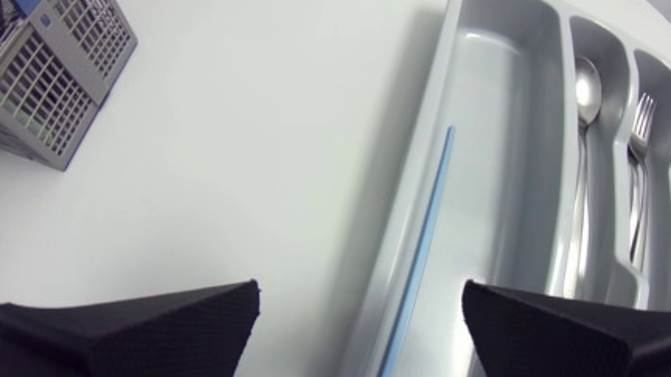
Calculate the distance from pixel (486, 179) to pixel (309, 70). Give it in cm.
In the real scene, pixel (486, 179) and pixel (309, 70) are separated by 14.8cm, point to point.
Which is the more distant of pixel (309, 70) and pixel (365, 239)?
Between pixel (309, 70) and pixel (365, 239), the greater distance from the camera belongs to pixel (309, 70).
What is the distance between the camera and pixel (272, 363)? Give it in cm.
In camera coordinates, pixel (272, 363) has a depth of 17.8cm.
